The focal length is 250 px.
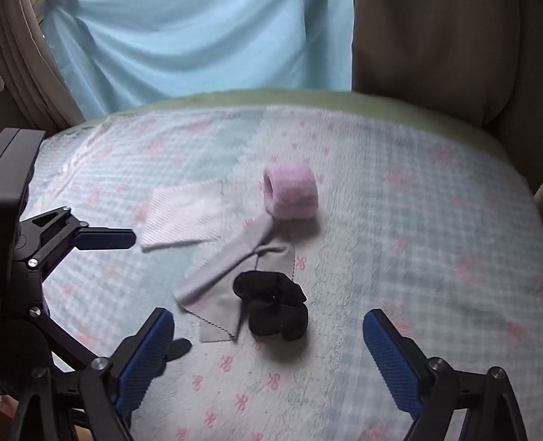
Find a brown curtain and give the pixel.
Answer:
(435, 42)

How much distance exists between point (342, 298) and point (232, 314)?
10.9cm

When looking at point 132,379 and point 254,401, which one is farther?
point 254,401

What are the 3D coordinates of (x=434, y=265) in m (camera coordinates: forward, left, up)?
(0.223, -0.179, -0.045)

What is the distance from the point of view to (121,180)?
38.7 centimetres

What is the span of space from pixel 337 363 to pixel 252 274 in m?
0.112

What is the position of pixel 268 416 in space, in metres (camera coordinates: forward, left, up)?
(0.164, 0.002, -0.169)

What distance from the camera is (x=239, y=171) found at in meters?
0.347

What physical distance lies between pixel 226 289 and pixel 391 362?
19.2 centimetres

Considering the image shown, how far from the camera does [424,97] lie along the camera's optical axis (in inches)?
16.62

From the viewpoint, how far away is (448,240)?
9.35 inches

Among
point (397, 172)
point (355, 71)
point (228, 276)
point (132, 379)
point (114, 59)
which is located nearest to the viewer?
point (132, 379)

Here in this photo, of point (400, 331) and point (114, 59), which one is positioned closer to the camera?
point (400, 331)

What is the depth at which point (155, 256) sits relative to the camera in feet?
0.927

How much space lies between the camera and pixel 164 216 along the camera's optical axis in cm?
31.3

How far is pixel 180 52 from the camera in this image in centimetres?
66.3

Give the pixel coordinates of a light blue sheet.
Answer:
(201,33)

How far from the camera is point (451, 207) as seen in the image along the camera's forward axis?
0.262 m

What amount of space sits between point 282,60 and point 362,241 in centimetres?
65.5

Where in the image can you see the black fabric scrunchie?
[272, 307]
